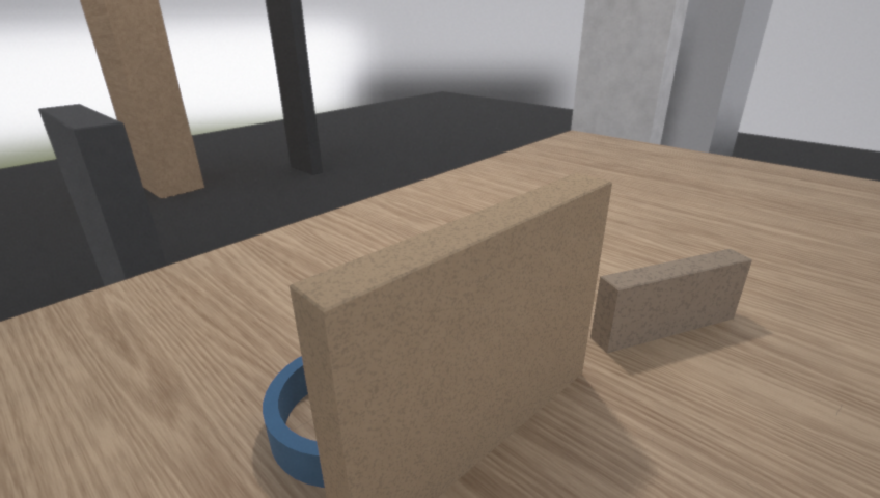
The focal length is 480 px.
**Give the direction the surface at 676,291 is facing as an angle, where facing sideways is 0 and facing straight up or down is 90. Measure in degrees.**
0 deg

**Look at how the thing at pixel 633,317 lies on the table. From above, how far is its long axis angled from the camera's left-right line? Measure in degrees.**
20 deg

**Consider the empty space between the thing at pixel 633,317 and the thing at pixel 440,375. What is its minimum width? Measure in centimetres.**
3.1 cm

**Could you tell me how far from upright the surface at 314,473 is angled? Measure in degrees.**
0 deg

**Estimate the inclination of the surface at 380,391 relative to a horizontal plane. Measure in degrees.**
90 deg

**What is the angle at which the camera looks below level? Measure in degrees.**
27 deg

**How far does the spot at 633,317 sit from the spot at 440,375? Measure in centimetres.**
18.6 cm

